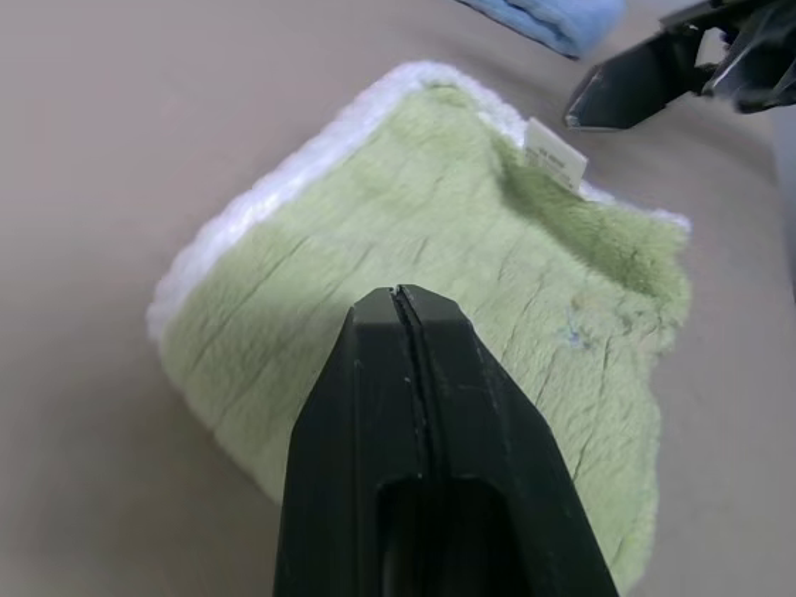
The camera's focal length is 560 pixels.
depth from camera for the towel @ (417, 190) The depth is 15.1 cm.
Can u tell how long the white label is 2.1 cm, roughly.
